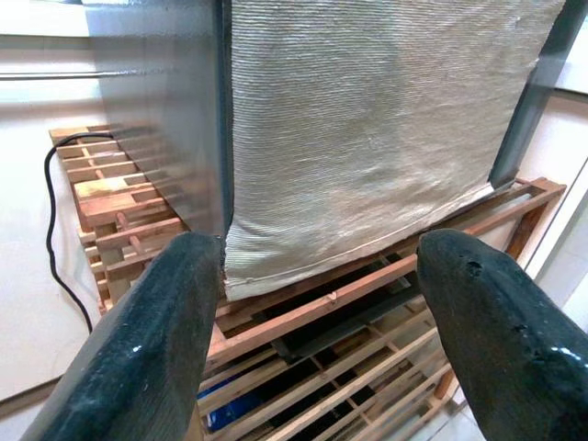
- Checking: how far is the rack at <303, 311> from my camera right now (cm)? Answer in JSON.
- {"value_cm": 29.3}
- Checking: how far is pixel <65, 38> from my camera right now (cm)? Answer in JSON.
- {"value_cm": 52.8}
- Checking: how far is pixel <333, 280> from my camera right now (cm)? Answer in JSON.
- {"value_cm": 33.5}
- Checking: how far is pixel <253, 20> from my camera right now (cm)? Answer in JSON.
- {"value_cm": 18.7}
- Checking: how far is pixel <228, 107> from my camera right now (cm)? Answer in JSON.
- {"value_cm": 21.8}
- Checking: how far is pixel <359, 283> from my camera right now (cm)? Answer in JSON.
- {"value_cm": 32.8}
